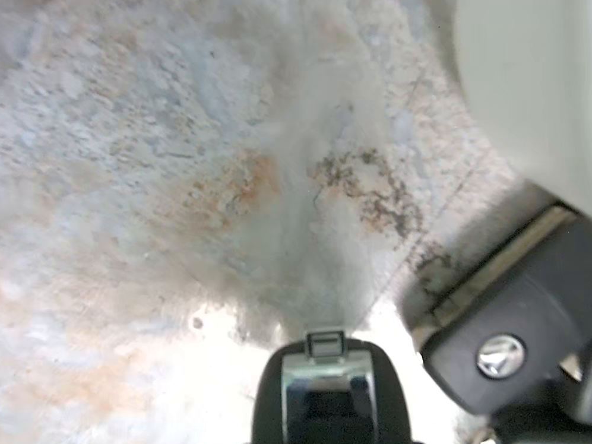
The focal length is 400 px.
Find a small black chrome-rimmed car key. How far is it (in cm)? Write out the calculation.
Position in the image: (540, 298)
Endpoints: (482, 267), (562, 358)
Size in the image = √((562 - 482)² + (358 - 267)²) = 121 px
Real size ≈ 3.1 cm
Distance = focal length × real size / size in the image = 400 × 3.1 / 121 = 10.2 cm
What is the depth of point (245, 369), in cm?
12.1
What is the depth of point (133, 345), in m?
0.116
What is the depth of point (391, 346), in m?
0.123
